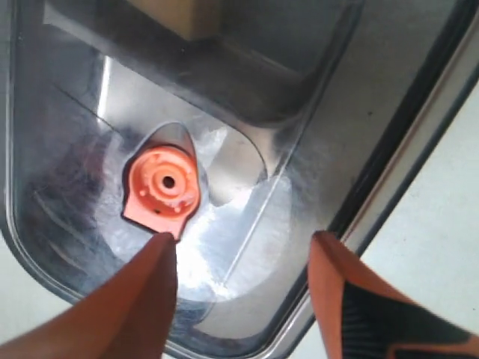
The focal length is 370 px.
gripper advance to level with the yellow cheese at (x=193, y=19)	9.9 centimetres.
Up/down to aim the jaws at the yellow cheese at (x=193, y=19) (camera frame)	Up.
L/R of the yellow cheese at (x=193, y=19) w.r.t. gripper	Left.
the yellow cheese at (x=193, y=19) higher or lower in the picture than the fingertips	Higher.
